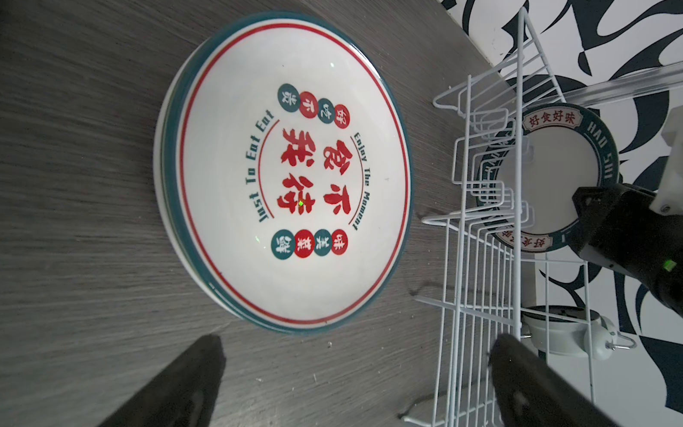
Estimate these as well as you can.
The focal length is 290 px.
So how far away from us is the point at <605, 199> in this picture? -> 24.3 centimeters.
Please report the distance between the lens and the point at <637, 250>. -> 22.4 centimeters.
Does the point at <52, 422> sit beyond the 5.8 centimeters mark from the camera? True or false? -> True.
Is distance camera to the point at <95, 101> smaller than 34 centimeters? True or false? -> True.
